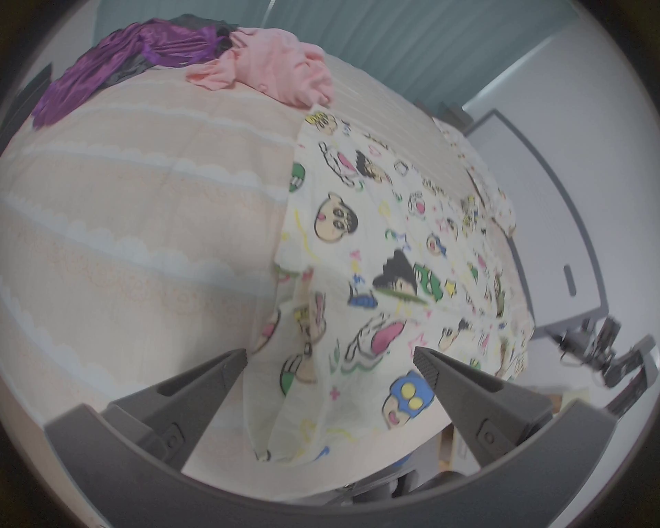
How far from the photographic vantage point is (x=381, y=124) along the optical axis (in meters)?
0.317

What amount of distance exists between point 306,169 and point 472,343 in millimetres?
276

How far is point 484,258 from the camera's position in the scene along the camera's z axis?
319 mm

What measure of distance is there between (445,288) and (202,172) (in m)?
0.271

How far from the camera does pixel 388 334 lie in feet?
0.386

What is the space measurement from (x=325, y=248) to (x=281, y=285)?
4.0cm

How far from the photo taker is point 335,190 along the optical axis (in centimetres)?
15.9

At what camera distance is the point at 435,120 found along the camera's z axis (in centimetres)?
79.4

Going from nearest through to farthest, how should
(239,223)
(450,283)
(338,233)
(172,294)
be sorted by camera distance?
(172,294) < (239,223) < (338,233) < (450,283)

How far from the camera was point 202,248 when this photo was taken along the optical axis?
0.095 m

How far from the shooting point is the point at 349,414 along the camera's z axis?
3.88 inches

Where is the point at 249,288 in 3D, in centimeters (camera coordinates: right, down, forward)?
(-4.8, 1.5, 10.1)

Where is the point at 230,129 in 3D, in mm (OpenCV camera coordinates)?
(-97, -132, 136)

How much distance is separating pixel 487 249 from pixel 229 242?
0.530 m

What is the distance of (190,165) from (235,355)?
5.56 inches

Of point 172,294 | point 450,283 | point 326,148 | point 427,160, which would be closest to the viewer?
point 172,294

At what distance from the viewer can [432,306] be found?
155 millimetres

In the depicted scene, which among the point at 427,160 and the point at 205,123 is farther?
the point at 427,160

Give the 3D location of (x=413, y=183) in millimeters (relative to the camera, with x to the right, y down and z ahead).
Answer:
(134, -129, 252)

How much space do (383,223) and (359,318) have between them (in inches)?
3.99

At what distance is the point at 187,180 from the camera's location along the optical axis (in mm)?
103

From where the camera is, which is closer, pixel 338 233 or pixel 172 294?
pixel 172 294

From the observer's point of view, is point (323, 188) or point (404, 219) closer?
point (323, 188)
